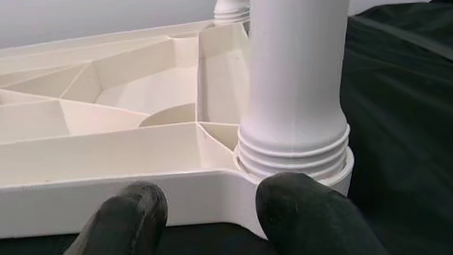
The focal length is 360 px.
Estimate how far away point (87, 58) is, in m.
0.34
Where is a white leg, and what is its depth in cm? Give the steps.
Pixel: (293, 130)
Opposite edges: (252, 58), (341, 63)
Size in pixels = √((341 - 252)² + (63 - 58)²) = 89 px
True size ≈ 3.1 cm
Distance from the camera = focal length × true size / size in pixels = 360 × 3.1 / 89 = 12.5 cm
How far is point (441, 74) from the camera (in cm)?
29.7
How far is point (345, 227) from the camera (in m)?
0.07
